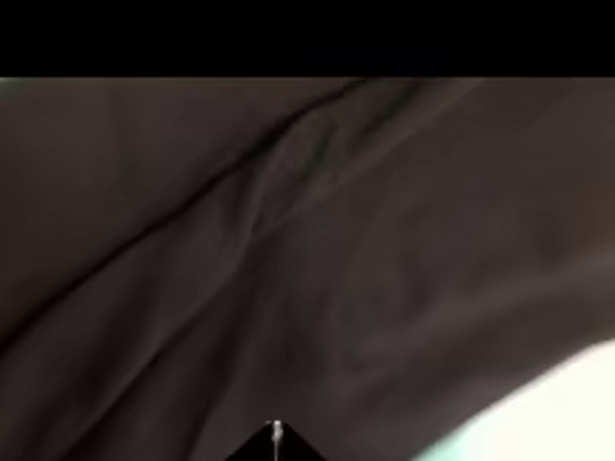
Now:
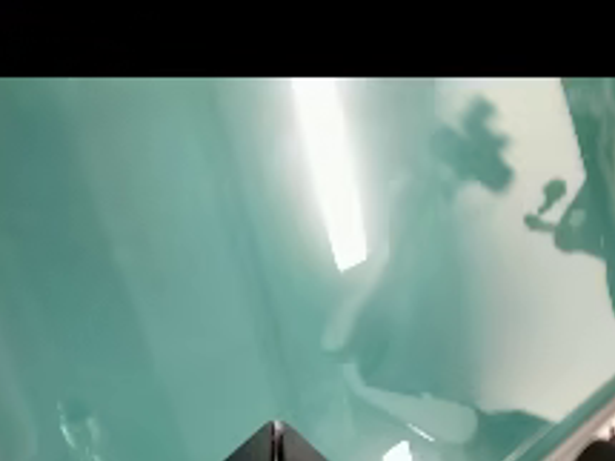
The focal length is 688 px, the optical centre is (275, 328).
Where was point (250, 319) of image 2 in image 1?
out of view
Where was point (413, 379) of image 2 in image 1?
out of view
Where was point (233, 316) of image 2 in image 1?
out of view
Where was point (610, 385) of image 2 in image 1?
out of view
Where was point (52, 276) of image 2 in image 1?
out of view
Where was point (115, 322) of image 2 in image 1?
out of view
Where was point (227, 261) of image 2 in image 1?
out of view
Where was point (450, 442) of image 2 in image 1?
out of view
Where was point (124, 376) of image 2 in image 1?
out of view
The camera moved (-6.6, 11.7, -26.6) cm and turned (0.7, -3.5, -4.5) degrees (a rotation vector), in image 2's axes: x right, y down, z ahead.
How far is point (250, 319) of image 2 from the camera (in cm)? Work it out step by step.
In image 1: out of view, so can't triangulate
Estimated depth: about 45.8 cm
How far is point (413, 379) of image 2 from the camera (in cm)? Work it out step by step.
In image 1: out of view, so can't triangulate
Estimated depth: about 56.3 cm
